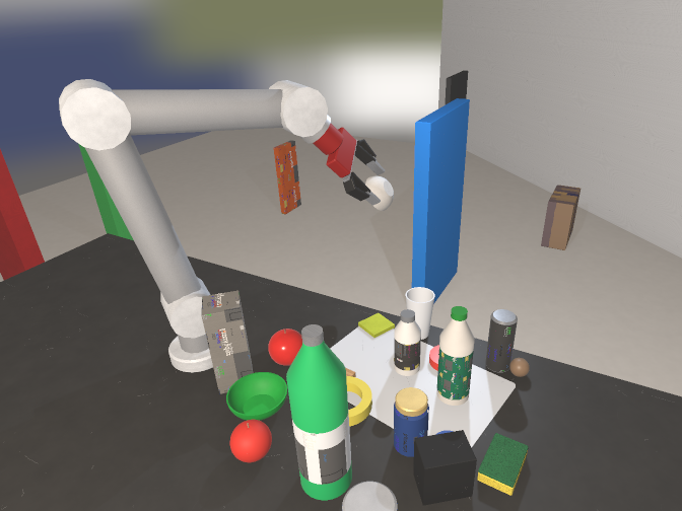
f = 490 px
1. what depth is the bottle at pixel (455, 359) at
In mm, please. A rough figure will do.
900
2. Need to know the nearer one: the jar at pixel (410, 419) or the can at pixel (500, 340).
jar
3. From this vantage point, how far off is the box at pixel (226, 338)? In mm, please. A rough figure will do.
966
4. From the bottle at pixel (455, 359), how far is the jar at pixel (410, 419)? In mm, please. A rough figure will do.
155
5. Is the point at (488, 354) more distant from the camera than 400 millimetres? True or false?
True.
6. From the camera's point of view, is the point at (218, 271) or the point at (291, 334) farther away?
point at (218, 271)
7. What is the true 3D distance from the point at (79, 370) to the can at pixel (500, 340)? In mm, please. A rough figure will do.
922
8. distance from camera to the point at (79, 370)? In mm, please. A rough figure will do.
1119
